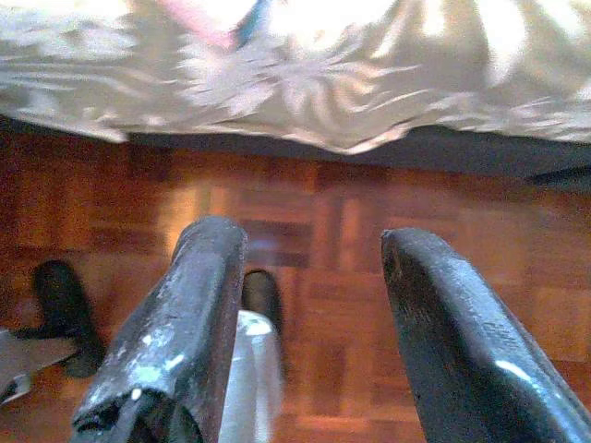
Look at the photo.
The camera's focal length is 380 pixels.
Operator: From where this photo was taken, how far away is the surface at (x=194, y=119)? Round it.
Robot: around 36 centimetres
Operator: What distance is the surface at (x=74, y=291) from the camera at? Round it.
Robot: around 63 centimetres
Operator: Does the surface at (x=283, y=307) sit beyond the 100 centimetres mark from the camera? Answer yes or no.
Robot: no
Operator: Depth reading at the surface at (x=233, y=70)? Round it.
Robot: around 28 centimetres
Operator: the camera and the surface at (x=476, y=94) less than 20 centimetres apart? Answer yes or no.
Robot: no
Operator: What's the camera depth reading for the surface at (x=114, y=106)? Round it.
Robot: around 34 centimetres
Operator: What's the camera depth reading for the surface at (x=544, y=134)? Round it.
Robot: around 37 centimetres
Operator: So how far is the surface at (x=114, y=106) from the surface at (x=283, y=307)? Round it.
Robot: around 44 centimetres
